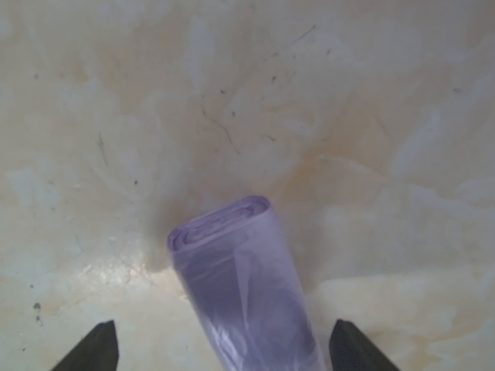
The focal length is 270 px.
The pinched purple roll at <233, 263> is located 0.026 m from the end effector's fingertips.
